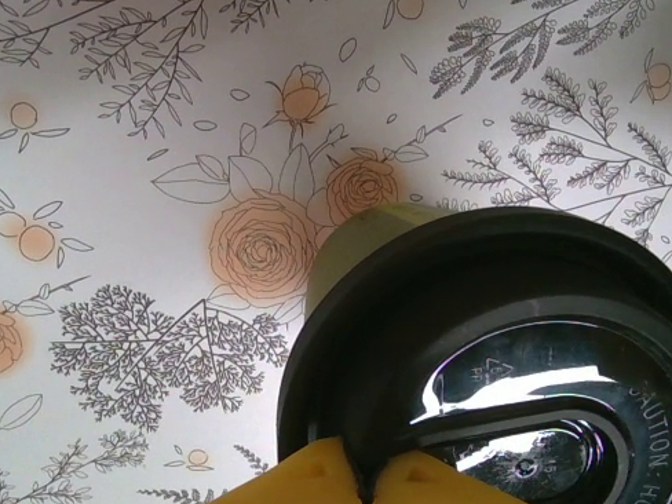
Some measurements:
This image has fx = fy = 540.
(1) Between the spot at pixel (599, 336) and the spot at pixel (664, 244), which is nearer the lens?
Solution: The spot at pixel (599, 336)
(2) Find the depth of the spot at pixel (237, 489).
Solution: 2.9 inches
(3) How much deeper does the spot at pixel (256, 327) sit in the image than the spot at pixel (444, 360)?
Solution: 4.9 inches
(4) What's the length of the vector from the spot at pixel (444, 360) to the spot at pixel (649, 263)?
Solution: 1.8 inches
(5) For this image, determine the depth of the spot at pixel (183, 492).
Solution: 8.6 inches
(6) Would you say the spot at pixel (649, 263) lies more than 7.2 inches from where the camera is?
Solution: No
